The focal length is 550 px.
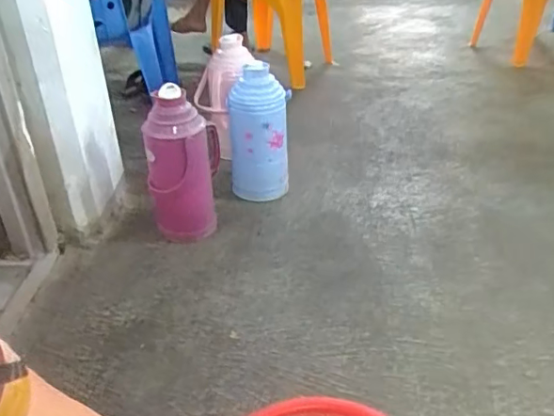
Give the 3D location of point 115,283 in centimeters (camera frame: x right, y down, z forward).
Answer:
(-37.6, 17.6, 127.2)

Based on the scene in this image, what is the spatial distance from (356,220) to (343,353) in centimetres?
46.4

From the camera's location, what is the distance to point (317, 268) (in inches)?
50.19

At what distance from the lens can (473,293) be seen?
3.973ft

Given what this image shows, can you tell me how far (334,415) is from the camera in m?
0.831

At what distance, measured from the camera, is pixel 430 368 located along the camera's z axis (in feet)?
3.384

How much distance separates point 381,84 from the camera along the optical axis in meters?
2.415

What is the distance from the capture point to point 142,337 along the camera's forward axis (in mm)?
1129

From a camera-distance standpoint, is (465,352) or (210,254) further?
(210,254)

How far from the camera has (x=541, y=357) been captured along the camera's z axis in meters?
1.046

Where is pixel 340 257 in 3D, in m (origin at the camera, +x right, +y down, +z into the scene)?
(0.154, 0.119, 1.316)

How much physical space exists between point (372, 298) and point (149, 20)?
113.7 cm

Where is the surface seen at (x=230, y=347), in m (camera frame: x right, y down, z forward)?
(-0.093, 0.281, 1.098)

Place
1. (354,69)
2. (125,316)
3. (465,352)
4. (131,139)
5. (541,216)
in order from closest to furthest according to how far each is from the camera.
(465,352), (125,316), (541,216), (131,139), (354,69)

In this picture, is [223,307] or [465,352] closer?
[465,352]

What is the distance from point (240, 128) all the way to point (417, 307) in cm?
67.3

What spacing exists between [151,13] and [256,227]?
812 millimetres

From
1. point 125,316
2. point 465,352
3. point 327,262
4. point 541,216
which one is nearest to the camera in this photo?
point 465,352

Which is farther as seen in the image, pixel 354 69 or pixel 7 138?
pixel 354 69

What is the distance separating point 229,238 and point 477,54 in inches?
73.02

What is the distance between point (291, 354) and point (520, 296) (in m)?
0.527

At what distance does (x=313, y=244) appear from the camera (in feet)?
4.438

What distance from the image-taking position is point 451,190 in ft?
5.139
